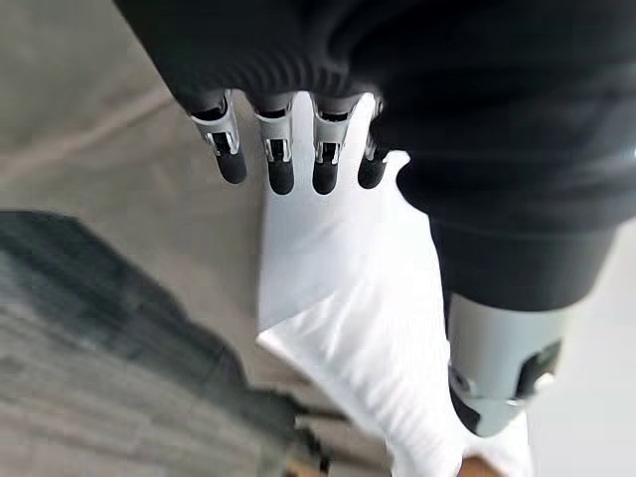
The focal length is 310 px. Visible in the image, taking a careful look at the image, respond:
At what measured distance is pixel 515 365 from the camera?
0.240 feet

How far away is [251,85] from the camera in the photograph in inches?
3.03

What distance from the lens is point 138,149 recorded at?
0.270 meters

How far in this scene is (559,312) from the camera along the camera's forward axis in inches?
2.51

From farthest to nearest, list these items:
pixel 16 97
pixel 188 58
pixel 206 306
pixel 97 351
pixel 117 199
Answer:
pixel 97 351 → pixel 206 306 → pixel 117 199 → pixel 16 97 → pixel 188 58

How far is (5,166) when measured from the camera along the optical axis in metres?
0.306

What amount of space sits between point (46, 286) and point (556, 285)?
74.5 cm

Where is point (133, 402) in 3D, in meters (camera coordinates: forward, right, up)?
(0.708, -0.435, -0.335)

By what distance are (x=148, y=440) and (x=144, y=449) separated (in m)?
0.020

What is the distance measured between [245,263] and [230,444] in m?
0.873

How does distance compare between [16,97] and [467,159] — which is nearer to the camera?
[467,159]

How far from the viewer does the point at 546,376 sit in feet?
0.245

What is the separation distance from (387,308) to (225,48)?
1.087 ft

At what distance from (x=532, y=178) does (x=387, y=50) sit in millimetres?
33

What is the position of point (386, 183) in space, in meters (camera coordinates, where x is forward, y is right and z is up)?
(0.254, 0.050, 0.059)

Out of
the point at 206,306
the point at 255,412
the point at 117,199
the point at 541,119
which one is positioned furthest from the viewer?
the point at 255,412

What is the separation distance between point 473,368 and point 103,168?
341 millimetres

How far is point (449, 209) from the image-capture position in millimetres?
63

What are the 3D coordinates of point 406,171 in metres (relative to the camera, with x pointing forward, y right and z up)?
(0.069, 0.018, 0.019)

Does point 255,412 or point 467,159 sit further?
point 255,412

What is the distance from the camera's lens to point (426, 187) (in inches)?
2.55

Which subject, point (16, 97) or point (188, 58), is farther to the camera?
point (16, 97)

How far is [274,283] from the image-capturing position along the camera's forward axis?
0.943 ft
